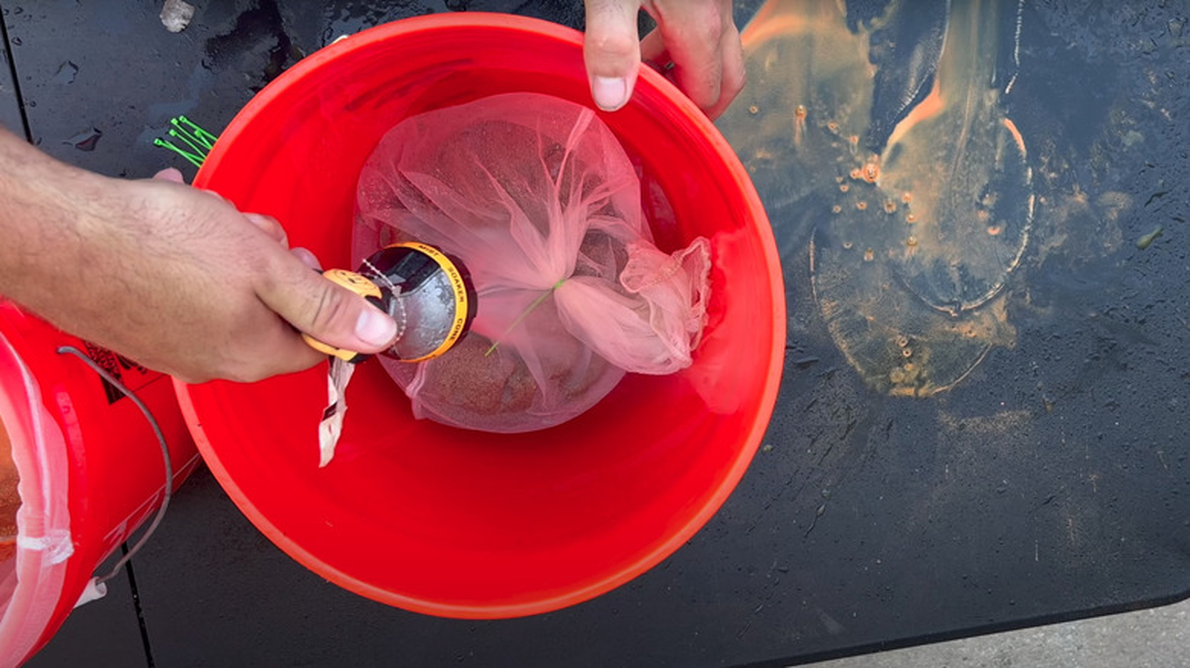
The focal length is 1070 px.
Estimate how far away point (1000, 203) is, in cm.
71.5
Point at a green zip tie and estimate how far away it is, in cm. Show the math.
Pixel: (525, 314)
Endpoints: (484, 356), (563, 278)
Size in pixels = √((563 − 484)² + (356 − 278)²) = 111 px
Real size ≈ 6.5 cm
Distance from the camera = focal length × real size ÷ size in pixels = 1070 × 6.5 ÷ 111 = 62.7 cm
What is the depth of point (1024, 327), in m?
0.724
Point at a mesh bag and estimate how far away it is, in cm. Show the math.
Pixel: (531, 258)
Endpoints: (430, 112), (617, 380)
Size in pixels = √((617 − 430)² + (380 − 112)²) = 327 px
Real size ≈ 19.0 cm
Distance from the camera = focal length × real size ÷ size in pixels = 1070 × 19.0 ÷ 327 = 62.2 cm
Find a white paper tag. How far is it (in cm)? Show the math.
Pixel: (334, 409)
Endpoints: (324, 465), (342, 360)
Size in pixels = √((342 − 324)² + (465 − 360)²) = 107 px
Real size ≈ 5.0 cm
Distance from the camera = focal length × real size ÷ size in pixels = 1070 × 5.0 ÷ 107 = 50.0 cm
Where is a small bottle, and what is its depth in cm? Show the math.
Pixel: (412, 299)
Endpoints: (304, 334), (475, 299)
Size in pixels = √((475 − 304)² + (334 − 299)²) = 175 px
Real size ≈ 8.7 cm
Distance from the camera = focal length × real size ÷ size in pixels = 1070 × 8.7 ÷ 175 = 53.2 cm
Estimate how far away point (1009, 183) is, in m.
0.715
